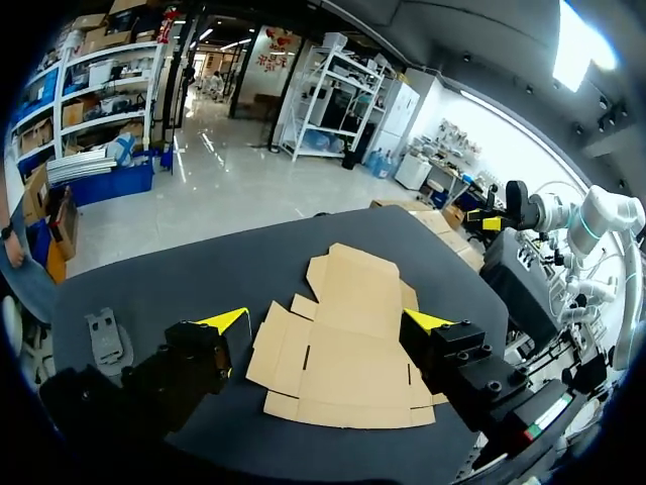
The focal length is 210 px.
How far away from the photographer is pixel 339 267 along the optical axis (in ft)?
1.516

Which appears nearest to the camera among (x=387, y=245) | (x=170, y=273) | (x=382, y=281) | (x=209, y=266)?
(x=170, y=273)

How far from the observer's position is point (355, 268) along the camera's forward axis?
477 millimetres

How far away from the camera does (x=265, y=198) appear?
1996 mm

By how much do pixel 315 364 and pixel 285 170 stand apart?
2.630m

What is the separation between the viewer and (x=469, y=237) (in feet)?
10.583

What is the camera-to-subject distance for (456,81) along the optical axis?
295.7cm

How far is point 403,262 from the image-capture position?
565mm

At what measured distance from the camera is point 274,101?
3.466 metres

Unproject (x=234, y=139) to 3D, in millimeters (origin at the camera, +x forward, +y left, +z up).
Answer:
(2998, 1471, 1584)

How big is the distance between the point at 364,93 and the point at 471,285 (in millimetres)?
3579

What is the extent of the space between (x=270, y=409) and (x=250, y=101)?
4.739m

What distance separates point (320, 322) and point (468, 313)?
448mm

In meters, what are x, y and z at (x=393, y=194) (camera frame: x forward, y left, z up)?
(3.274, -1.097, 0.689)

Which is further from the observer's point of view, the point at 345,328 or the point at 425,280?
the point at 425,280

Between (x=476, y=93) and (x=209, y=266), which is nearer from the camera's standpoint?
(x=209, y=266)

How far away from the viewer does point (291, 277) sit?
399 mm

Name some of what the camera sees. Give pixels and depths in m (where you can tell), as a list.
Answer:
- stand (105, 336)
- flat box (344, 338): 0.330 m
